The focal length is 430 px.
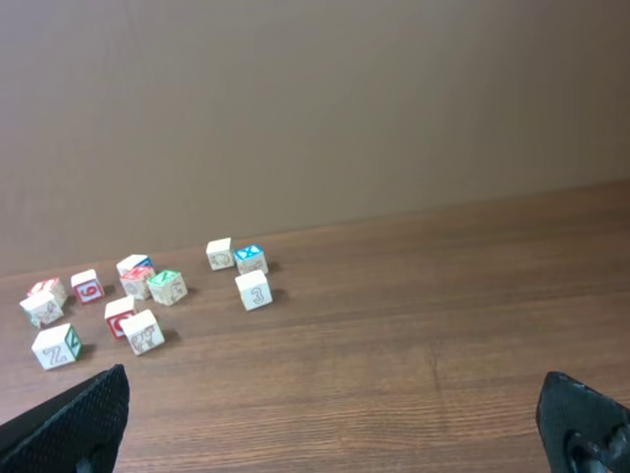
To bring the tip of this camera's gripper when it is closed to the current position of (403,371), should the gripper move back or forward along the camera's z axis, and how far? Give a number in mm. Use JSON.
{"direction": "forward", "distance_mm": 255}

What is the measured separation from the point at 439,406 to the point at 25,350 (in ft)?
1.472

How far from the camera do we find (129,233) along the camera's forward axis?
66.3 centimetres

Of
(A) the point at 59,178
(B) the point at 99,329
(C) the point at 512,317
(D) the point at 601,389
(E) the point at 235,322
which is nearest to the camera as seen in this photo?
(D) the point at 601,389

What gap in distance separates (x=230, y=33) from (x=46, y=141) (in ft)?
0.987

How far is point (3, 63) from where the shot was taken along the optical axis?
0.559 metres

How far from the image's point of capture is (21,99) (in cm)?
57.8

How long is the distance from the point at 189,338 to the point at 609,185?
60.2 cm

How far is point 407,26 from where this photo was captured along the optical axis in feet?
1.731

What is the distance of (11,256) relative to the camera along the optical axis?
685mm

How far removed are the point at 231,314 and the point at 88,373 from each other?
0.147 metres

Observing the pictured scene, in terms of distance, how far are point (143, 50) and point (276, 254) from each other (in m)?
0.311

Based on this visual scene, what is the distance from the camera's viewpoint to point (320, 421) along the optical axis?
1.051 ft

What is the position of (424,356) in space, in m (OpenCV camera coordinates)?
(0.094, 0.103, 0.361)

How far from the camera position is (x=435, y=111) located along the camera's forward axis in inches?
22.50

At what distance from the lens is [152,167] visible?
0.617 meters

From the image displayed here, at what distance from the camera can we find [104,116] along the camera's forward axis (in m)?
0.587

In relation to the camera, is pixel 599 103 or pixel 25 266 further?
pixel 25 266

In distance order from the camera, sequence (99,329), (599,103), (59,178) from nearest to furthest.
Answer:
(99,329), (599,103), (59,178)

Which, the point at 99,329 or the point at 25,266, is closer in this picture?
the point at 99,329

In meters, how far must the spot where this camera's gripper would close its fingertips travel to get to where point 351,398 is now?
0.258

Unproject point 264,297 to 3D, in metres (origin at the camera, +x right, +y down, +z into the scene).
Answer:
(-0.055, 0.068, 0.475)

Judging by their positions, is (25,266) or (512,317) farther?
(25,266)

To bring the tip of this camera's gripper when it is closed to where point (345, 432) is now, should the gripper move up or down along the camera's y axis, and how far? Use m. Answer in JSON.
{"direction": "down", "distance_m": 0.108}

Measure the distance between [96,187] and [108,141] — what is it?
0.246 ft

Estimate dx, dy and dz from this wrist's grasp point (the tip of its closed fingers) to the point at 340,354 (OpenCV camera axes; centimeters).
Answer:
(2.0, 7.1, 28.9)

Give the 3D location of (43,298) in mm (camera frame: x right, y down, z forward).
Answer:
(-330, 76, 529)
